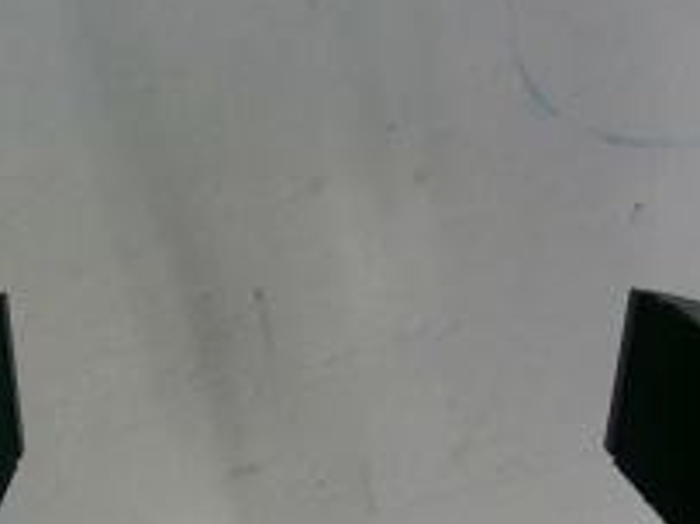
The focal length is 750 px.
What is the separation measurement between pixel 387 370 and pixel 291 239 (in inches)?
1.51

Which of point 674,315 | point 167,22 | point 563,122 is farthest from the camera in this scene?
point 563,122

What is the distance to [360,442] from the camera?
17.6 centimetres

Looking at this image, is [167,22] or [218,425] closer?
[167,22]

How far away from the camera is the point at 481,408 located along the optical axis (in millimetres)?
180

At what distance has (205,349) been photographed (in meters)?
0.163

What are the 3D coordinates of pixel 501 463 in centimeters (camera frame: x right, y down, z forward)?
(3.5, 4.9, 18.5)

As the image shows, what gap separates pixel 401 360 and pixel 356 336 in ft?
0.040

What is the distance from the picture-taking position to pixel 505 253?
0.560 feet

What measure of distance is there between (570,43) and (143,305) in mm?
103

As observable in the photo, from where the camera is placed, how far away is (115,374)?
0.160 m

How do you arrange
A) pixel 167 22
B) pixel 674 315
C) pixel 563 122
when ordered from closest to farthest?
pixel 674 315, pixel 167 22, pixel 563 122

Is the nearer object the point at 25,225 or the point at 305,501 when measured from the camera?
the point at 25,225

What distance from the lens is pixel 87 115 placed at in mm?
145

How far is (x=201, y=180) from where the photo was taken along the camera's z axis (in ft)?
0.501

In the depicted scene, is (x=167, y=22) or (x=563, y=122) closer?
(x=167, y=22)

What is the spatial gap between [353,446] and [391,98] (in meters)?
0.079

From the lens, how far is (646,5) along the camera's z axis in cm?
16.2

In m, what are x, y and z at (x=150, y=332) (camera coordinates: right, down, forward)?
(-0.044, 0.015, 0.159)

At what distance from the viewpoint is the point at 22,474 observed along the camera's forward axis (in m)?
0.162

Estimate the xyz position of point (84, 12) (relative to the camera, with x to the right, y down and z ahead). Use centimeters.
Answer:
(-5.1, -4.8, 13.9)

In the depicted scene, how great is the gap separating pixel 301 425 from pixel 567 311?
65 millimetres

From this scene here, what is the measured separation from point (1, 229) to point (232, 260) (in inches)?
1.92
